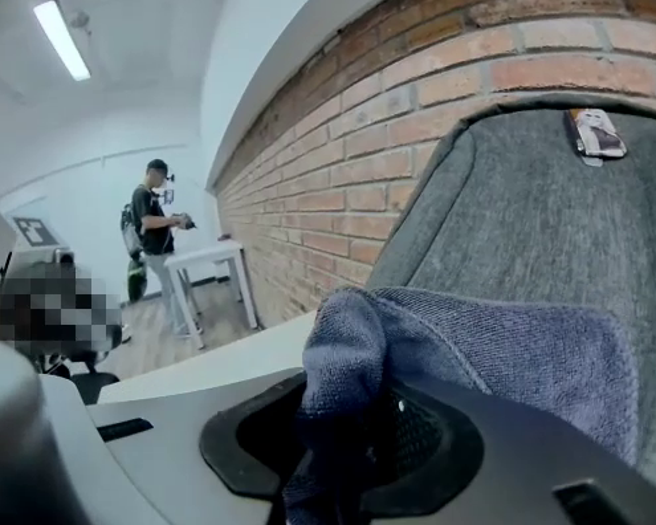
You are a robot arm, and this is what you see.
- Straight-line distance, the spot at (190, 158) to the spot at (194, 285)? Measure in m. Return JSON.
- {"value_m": 1.954}
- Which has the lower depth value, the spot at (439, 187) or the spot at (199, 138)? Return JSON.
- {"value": "spot at (439, 187)"}
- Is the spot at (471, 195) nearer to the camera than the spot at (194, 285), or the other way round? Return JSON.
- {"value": "spot at (471, 195)"}
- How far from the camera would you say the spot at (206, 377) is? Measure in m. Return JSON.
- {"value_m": 0.292}
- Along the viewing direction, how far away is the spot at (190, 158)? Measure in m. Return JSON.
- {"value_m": 2.506}
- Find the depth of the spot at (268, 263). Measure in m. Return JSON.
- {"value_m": 1.074}
